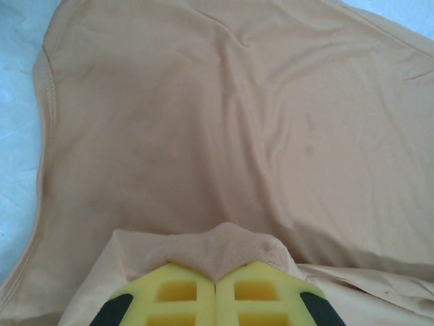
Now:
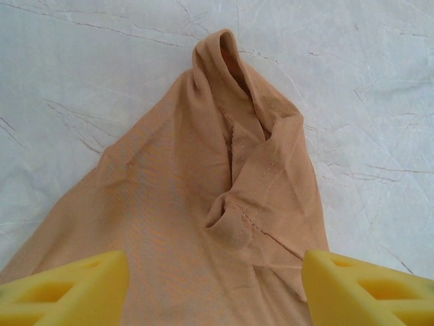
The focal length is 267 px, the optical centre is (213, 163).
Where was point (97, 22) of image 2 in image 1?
out of view
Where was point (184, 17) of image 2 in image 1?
out of view
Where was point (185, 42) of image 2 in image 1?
out of view
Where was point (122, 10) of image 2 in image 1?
out of view
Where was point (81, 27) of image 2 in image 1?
out of view
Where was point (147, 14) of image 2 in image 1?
out of view
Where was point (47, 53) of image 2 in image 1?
out of view
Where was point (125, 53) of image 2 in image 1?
out of view
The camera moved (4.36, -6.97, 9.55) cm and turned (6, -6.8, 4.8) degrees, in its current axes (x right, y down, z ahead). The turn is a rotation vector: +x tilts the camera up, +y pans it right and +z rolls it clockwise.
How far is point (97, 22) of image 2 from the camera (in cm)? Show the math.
Same point in image 1: out of view, so can't triangulate
Depth: about 13.8 cm
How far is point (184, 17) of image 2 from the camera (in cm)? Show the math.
Same point in image 1: out of view, so can't triangulate
Depth: about 14.7 cm
